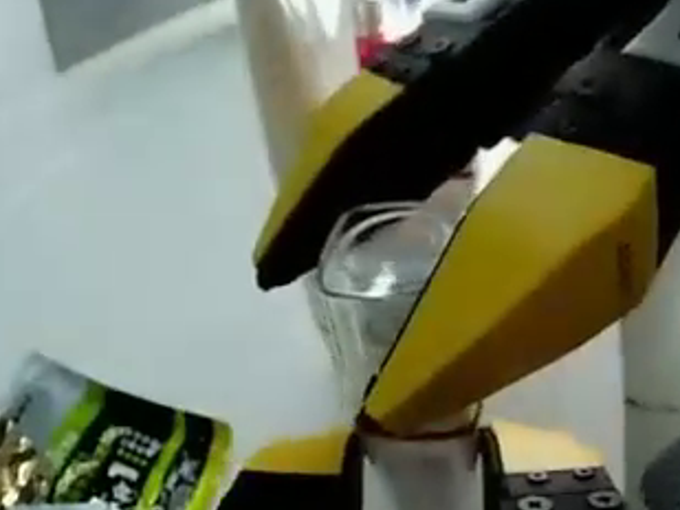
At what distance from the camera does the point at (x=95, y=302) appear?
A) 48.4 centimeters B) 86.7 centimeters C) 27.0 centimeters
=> C) 27.0 centimeters
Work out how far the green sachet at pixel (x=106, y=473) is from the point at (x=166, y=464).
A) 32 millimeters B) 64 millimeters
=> A) 32 millimeters
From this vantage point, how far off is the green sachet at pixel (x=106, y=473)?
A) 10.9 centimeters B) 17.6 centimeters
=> B) 17.6 centimeters
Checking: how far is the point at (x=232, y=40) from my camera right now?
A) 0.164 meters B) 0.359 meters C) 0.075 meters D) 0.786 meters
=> D) 0.786 meters
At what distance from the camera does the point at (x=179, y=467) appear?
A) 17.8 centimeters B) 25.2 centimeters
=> A) 17.8 centimeters
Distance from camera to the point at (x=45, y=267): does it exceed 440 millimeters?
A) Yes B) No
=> B) No
